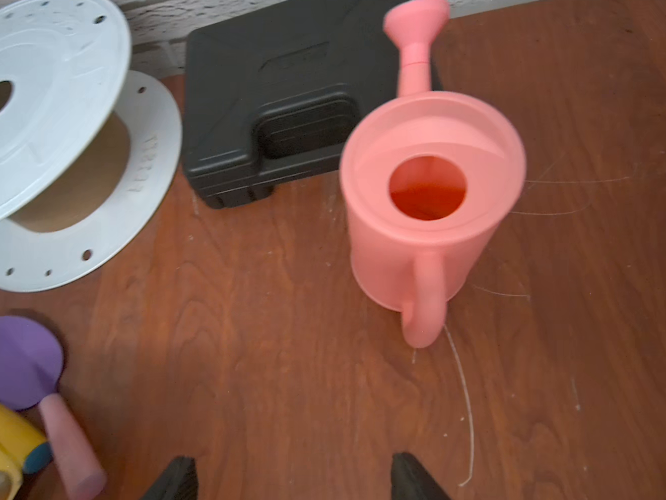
### Which side edge, right or left, would the spool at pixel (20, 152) leave the frame through if it took the shortest horizontal path out?
left

### Does dragging the spool leftward take it away from the middle of the image?
yes

